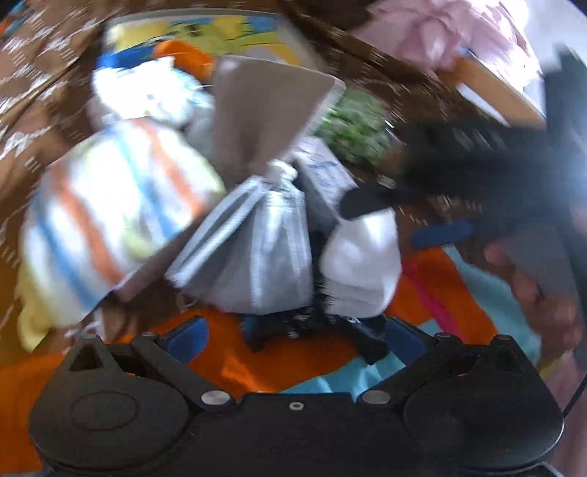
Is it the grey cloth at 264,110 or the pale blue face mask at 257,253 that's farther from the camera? the grey cloth
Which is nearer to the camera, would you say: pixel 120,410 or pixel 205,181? pixel 120,410
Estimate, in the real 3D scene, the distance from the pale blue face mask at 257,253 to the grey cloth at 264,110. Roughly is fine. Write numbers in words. one hundred twenty-six millimetres
